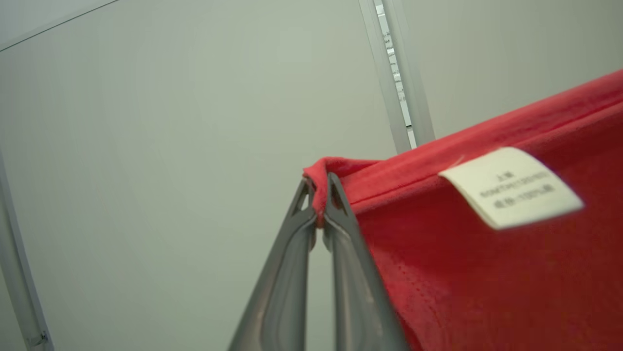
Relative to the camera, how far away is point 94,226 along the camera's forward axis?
55.5 centimetres

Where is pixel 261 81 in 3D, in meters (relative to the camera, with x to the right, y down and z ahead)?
(-0.110, -0.180, 0.510)

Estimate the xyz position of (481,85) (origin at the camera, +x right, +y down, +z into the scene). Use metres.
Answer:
(0.346, -0.163, 0.481)

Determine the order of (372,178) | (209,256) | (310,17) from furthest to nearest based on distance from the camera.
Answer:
(209,256) → (310,17) → (372,178)

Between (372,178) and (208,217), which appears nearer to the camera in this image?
(372,178)

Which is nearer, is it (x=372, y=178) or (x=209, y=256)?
(x=372, y=178)

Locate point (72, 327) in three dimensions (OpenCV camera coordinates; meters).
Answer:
(-0.638, 0.433, 0.580)

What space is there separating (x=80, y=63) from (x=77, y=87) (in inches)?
2.29

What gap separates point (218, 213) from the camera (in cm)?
53.4

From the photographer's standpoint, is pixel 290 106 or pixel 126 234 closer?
pixel 290 106

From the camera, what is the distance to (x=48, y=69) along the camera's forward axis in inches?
20.98

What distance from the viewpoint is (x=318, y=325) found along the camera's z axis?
50.9 centimetres

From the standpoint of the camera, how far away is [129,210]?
546 mm

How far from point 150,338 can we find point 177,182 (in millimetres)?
409

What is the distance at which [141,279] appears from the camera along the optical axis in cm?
55.7

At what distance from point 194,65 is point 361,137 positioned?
1.293 ft

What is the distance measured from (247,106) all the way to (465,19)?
483 mm

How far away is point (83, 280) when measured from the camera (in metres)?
0.57

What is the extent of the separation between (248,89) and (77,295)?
689mm

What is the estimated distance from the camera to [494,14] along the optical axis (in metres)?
0.47

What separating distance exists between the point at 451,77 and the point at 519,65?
140 mm

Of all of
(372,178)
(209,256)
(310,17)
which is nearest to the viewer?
(372,178)

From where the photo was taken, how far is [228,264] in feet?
1.77
